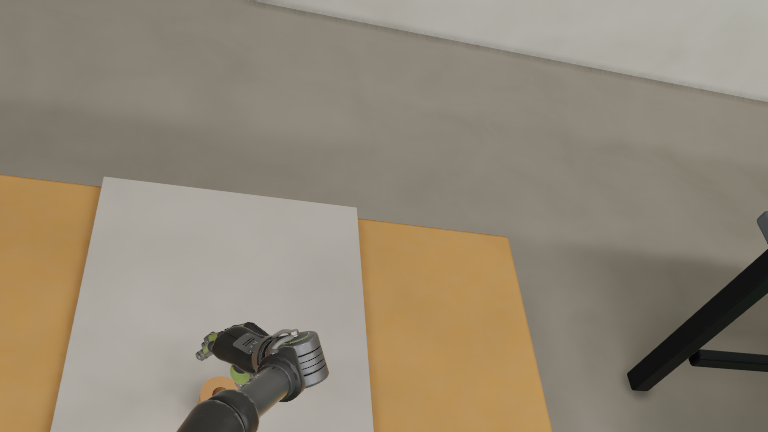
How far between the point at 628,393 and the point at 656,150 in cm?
140.0

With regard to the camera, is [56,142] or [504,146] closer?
[56,142]

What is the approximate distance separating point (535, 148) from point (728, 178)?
1.024 m

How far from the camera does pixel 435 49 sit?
3504 mm

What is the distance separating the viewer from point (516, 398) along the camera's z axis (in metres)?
1.511

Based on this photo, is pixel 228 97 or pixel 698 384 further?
pixel 228 97

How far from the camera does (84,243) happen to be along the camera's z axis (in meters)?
1.450

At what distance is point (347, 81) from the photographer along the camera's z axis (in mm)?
3171

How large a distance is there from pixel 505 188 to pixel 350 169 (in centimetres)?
65.8

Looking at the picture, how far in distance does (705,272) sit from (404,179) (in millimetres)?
1318

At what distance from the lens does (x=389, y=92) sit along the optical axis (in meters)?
3.205

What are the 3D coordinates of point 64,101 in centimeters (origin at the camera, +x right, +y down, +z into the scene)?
(-114.8, -41.1, 265.1)

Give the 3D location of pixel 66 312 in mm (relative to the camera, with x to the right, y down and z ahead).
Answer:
(-581, 177, 1350)

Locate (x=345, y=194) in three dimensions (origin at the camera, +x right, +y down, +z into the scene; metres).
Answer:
(-0.144, -0.080, 2.756)

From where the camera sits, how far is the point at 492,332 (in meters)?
1.599

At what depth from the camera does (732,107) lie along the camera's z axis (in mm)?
3948

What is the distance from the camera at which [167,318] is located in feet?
4.539

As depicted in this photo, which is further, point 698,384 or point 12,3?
point 12,3

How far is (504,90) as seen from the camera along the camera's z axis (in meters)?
3.456

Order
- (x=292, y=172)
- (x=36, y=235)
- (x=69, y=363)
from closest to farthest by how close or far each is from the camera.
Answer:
(x=69, y=363) < (x=36, y=235) < (x=292, y=172)

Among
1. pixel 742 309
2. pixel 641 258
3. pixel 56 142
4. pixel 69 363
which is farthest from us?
pixel 641 258

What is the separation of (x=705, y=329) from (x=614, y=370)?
0.433 meters

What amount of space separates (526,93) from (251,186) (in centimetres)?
150.1
